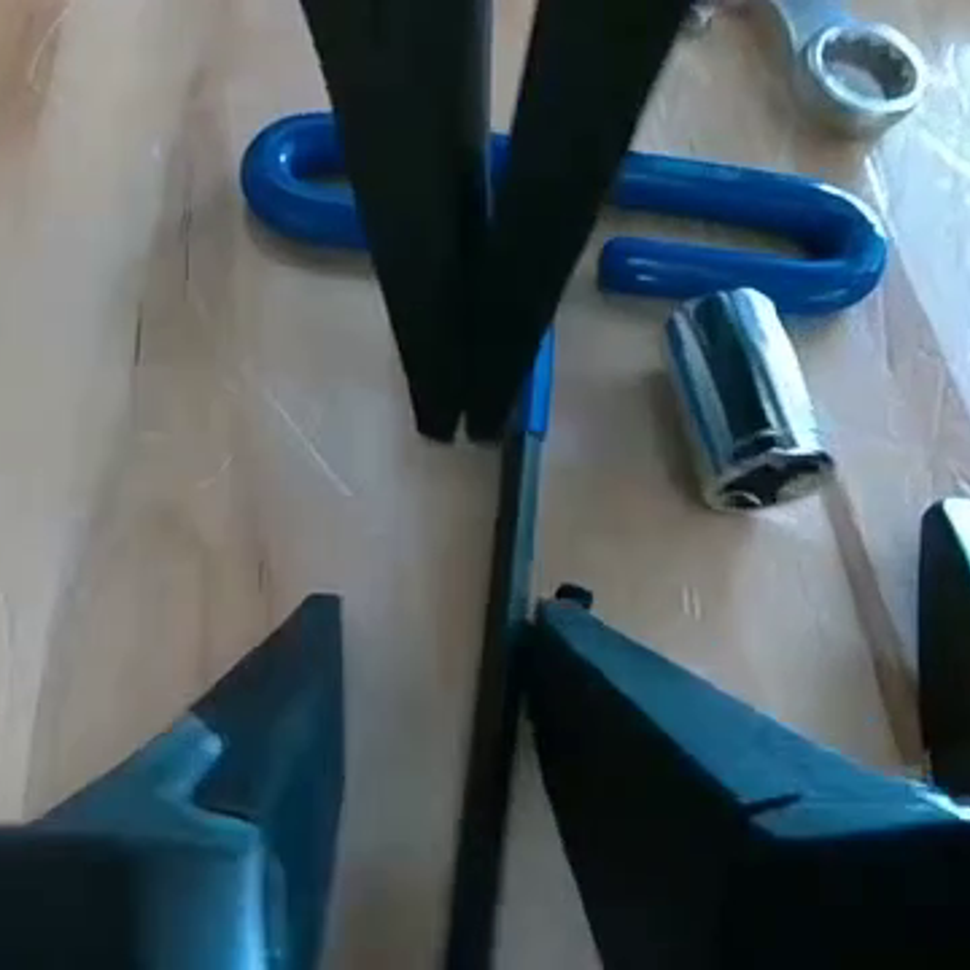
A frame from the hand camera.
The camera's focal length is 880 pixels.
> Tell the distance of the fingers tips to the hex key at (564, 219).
It's 5.1 centimeters.
